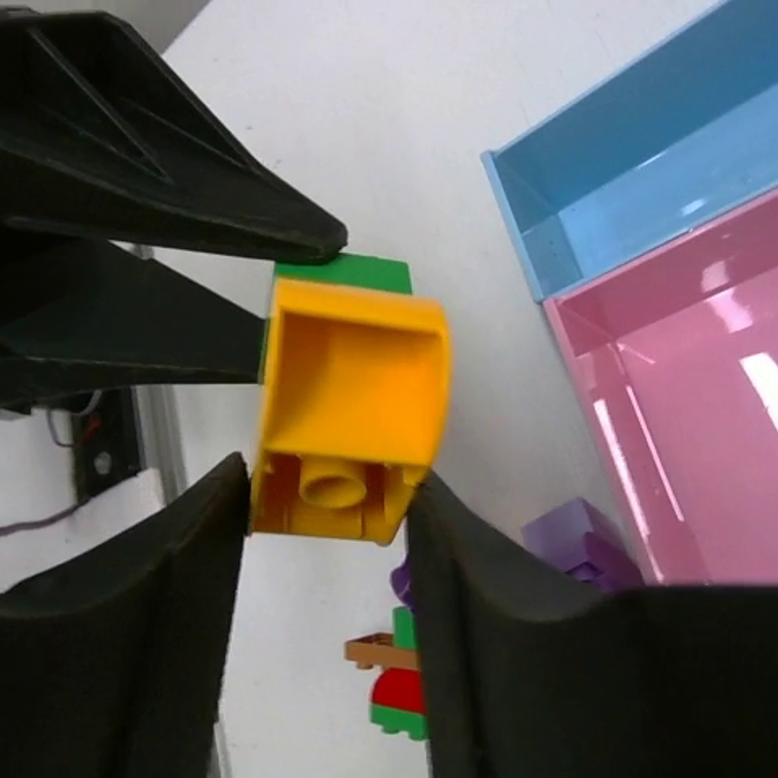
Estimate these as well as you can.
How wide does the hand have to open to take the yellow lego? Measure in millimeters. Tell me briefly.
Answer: The yellow lego measures 31 mm across.
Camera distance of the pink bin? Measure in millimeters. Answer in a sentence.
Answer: Seen from the camera, the pink bin lies at a depth of 260 mm.
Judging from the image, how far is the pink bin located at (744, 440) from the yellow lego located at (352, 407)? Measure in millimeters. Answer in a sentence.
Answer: A straight line from the pink bin to the yellow lego would be 219 mm long.
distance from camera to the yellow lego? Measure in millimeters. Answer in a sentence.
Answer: From the lens, the yellow lego is about 113 mm away.
